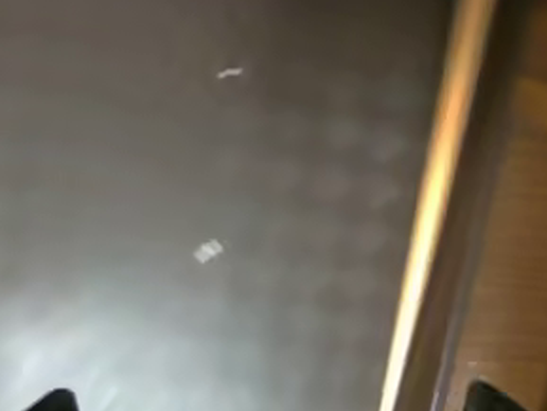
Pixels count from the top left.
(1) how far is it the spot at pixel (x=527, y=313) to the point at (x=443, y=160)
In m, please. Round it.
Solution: 0.07 m
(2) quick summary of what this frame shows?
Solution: A blurry view of a dark grey surface with two small whitish marks or pieces on it, a pale tan strip along its right side, and a brown wood-look area beyond.
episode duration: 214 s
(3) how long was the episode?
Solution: 214 s
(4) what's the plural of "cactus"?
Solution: cacti (or cactuses)
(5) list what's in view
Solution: dark grey surface, two small whitish spots, pale tan strip, brown wood-look area, black tips at bottom edge
